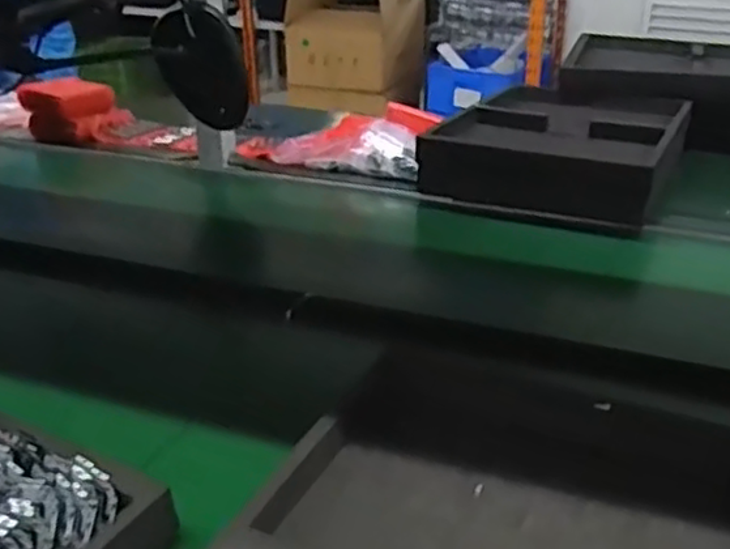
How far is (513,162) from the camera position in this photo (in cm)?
98.2

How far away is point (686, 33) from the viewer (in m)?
2.639

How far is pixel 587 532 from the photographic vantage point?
18.52 inches

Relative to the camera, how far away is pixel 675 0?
2.611 m

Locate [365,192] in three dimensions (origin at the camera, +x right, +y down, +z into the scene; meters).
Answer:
(0.001, -0.117, 1.156)

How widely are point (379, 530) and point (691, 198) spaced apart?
76.5 cm

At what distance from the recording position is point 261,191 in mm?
1174

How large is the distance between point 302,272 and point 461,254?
245 millimetres

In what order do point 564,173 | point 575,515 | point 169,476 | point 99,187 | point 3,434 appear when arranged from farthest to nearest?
point 99,187
point 564,173
point 169,476
point 3,434
point 575,515

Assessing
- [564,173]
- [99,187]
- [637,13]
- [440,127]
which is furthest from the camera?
[637,13]

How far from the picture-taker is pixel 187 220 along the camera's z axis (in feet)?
3.803

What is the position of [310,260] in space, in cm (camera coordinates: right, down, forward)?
(-7.8, -1.9, 116.3)

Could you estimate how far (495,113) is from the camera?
1.151m

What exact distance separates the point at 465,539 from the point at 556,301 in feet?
1.946

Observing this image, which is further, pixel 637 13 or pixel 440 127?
pixel 637 13

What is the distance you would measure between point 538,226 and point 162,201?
56.0 centimetres

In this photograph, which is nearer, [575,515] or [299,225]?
[575,515]

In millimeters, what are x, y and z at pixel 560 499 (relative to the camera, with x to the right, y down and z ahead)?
(124, 143, 496)

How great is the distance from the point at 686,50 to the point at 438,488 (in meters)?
1.203

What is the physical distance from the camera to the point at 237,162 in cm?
117.6

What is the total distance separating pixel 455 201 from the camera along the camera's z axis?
1025 mm

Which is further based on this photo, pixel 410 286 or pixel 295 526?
pixel 410 286

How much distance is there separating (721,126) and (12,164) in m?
1.109
